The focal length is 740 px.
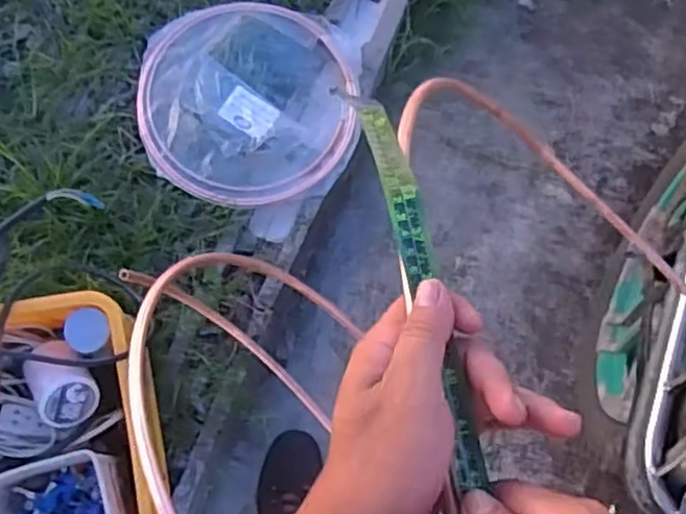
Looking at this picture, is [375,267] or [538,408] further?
[375,267]

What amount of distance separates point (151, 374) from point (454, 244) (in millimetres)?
579

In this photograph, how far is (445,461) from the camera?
1.136 ft

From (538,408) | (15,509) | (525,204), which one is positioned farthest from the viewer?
(525,204)

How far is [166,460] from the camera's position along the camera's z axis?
3.940 feet

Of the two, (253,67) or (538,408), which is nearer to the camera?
(538,408)

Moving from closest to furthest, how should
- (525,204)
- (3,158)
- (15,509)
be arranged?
(15,509), (3,158), (525,204)

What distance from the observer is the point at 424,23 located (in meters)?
1.410

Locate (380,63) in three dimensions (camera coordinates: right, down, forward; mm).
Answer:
(70, -366, 1388)

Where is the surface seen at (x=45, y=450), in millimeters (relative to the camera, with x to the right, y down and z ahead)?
(-422, 276, 1025)

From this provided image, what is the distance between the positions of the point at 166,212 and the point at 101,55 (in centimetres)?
33.2

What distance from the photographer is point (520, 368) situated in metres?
1.282

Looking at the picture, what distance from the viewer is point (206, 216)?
128.4 centimetres

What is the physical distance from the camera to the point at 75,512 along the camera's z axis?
39.67 inches

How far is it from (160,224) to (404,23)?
60.1 centimetres

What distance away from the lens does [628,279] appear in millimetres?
1201

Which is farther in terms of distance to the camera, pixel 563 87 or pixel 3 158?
pixel 563 87

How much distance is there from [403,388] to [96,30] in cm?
120.1

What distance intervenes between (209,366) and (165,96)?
49.0cm

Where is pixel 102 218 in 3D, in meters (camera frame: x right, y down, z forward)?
(-0.413, -0.066, 1.243)

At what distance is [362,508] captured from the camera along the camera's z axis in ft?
1.087

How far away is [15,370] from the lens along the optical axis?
1.067m

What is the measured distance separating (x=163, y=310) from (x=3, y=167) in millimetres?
379
